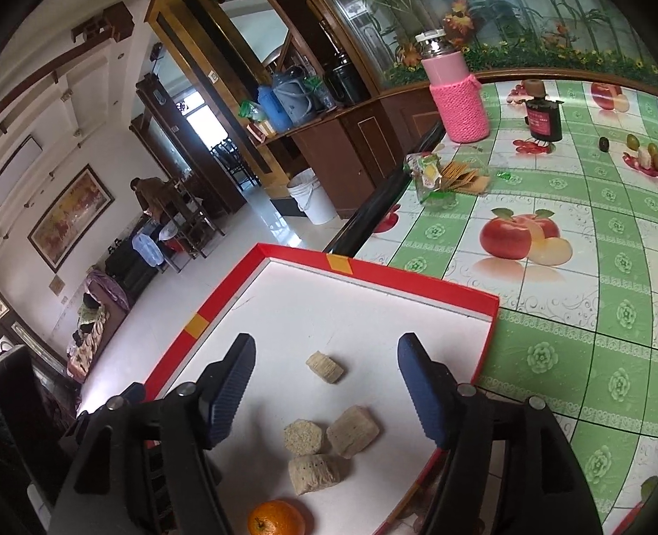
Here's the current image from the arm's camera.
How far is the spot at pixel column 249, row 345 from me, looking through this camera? It's 0.11 metres away.
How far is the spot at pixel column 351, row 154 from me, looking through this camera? It's 1.36 metres away.
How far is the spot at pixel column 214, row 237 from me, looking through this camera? It's 3.10 metres away.
